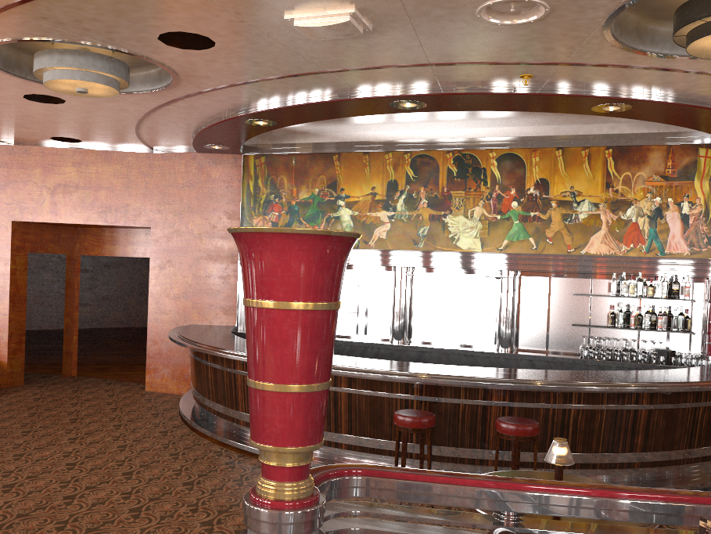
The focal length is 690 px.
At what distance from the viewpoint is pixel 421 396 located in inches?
245

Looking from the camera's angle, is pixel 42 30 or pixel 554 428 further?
pixel 554 428

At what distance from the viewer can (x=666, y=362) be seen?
818 cm

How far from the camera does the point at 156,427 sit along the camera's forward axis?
7.99 metres

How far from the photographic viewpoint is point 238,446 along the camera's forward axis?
7067 mm

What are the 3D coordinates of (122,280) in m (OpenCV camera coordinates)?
(-6.99, 0.41, 20.62)

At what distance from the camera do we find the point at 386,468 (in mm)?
2274

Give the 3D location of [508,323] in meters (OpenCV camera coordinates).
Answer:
(1.94, 0.72, 8.87)

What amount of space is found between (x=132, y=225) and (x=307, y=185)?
9.00 feet

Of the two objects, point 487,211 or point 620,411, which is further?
point 487,211

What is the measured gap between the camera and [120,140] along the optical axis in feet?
31.6

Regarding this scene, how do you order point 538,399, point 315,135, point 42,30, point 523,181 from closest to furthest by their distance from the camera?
point 42,30 → point 538,399 → point 523,181 → point 315,135

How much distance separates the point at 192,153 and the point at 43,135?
2017 millimetres

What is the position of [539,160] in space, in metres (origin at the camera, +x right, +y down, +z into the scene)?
(2.30, -1.33, 8.78)

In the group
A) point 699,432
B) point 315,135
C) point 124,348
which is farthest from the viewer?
point 124,348

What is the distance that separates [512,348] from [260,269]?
745cm

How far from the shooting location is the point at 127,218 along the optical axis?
1027 centimetres

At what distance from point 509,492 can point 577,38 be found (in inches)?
148

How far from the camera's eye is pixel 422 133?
921cm

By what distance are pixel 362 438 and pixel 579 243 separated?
12.9 feet

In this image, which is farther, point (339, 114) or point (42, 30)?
point (339, 114)

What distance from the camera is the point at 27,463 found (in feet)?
20.8

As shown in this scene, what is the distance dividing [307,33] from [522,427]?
11.1 ft
